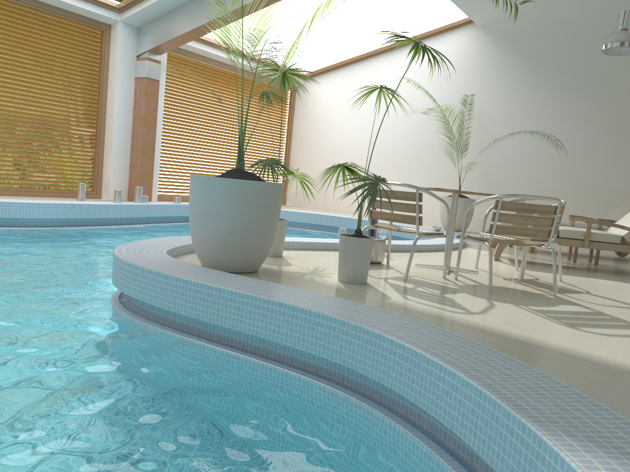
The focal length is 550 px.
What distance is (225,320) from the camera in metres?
2.87

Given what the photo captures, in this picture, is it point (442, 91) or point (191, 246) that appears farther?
point (442, 91)

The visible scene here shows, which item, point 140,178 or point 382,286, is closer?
point 382,286

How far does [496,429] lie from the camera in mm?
1636

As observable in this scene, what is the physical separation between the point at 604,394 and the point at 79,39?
9.63 meters

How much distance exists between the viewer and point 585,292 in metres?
4.43

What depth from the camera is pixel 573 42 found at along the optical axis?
1015cm

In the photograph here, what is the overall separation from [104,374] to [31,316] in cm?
105

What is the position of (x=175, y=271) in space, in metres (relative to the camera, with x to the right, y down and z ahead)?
(-0.81, 0.21, 3.17)

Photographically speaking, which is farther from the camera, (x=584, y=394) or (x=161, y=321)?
(x=161, y=321)

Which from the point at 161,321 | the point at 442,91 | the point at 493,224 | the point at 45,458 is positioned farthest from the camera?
the point at 442,91

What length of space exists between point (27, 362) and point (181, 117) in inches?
368

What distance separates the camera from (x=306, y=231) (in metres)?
10.2

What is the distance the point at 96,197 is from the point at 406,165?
6.46 meters

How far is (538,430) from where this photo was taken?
145cm

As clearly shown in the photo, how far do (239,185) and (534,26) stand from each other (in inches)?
363

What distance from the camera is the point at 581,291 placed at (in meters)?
4.48

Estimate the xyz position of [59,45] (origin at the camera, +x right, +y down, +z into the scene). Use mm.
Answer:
(-4185, -3117, 8931)

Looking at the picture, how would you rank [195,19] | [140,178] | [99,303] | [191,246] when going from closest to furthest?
[99,303] < [191,246] < [195,19] < [140,178]

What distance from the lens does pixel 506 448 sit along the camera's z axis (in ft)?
5.18

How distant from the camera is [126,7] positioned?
9004 millimetres

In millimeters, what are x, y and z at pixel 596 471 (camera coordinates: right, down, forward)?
(646, 540, 1253)

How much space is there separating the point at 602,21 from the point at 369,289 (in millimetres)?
8943
